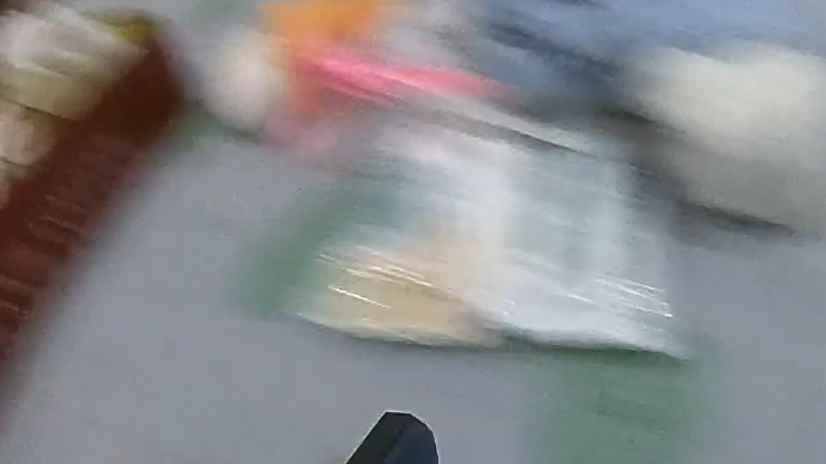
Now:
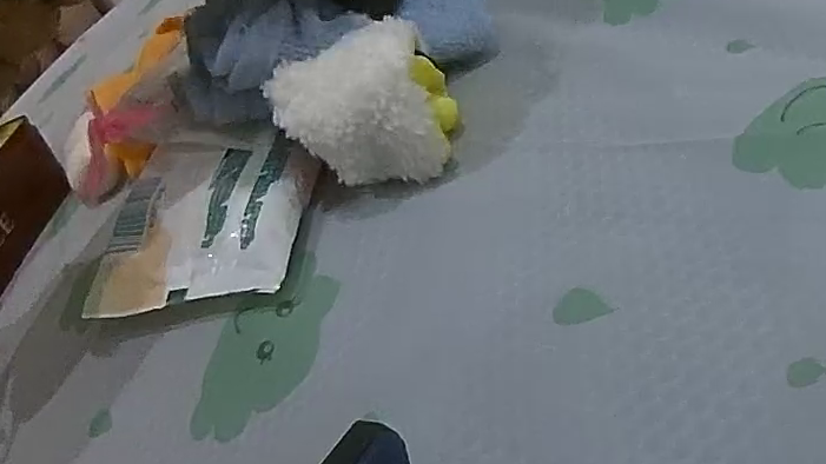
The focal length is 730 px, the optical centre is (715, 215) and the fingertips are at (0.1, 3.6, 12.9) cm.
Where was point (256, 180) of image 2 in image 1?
[606, 199]
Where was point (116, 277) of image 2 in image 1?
[380, 283]
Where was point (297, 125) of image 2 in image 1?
[708, 136]
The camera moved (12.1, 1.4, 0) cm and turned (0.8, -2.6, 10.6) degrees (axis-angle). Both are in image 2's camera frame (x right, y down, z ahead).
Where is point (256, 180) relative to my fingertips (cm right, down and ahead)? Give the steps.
Match in image 1: (606, 199)
Lens distortion: too large to triangulate
Estimated depth ≈ 19.4 cm
Right of the camera ≈ -14.3 cm
Down from the camera ≈ -1.1 cm
From the fingertips = (right, down, depth) - fingertips = (-14.3, -1.1, 19.4) - (0.1, 3.6, 12.9) = (-14.4, -4.7, 6.5) cm
Is that point where the fingertips would close? no
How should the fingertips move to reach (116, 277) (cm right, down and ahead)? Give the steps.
Match in image 1: (380, 283)
Lens distortion: too large to triangulate
Estimated depth ≈ 17.8 cm
Right of the camera ≈ -19.6 cm
Down from the camera ≈ 2.0 cm
From the fingertips = (right, down, depth) - fingertips = (-19.6, 2.0, 17.8) - (0.1, 3.6, 12.9) = (-19.7, -1.6, 4.9) cm
Is that point where the fingertips would close? no
